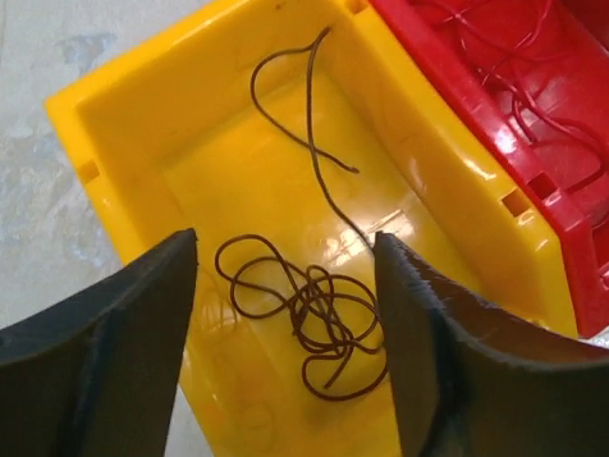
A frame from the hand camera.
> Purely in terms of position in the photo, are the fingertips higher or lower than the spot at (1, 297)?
In the photo, the fingertips appear higher than the spot at (1, 297).
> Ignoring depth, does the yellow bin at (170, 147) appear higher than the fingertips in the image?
Yes.
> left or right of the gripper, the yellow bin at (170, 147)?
Hmm, left.
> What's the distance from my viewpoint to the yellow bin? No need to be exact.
239 mm from the camera.
